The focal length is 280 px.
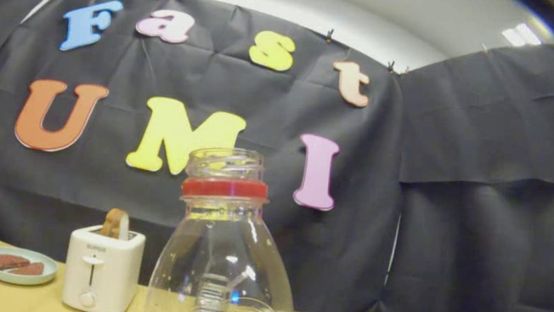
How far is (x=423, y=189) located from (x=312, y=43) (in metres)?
0.89

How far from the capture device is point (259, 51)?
3.679 feet

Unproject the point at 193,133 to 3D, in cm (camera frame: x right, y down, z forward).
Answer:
(-26.2, -9.2, 87.3)

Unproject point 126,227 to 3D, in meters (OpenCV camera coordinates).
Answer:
(-0.304, 0.156, 0.487)

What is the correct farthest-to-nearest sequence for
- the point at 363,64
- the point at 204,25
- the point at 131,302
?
1. the point at 363,64
2. the point at 204,25
3. the point at 131,302

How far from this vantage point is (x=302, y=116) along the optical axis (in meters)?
1.06

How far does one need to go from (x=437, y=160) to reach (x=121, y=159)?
3.825 ft

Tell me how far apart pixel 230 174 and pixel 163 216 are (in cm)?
74.0

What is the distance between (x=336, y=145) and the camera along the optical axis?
106.2cm

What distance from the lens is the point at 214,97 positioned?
3.137 feet

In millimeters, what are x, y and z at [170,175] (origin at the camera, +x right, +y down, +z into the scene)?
(-316, 60, 791)

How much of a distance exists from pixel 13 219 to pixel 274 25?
1399 mm

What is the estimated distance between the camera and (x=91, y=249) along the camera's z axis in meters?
0.35

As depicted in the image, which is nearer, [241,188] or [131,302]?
[241,188]

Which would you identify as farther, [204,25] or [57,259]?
[204,25]

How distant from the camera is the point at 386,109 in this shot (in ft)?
4.14

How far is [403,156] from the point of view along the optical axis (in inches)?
46.87

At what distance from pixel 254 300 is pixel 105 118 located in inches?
35.60

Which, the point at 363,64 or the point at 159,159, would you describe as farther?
the point at 363,64

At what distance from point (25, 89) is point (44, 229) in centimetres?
62.6

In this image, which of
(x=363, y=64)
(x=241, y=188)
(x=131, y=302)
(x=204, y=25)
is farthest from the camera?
(x=363, y=64)

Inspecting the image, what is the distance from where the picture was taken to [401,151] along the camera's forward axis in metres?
1.20

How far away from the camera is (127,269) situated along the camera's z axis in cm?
39.1
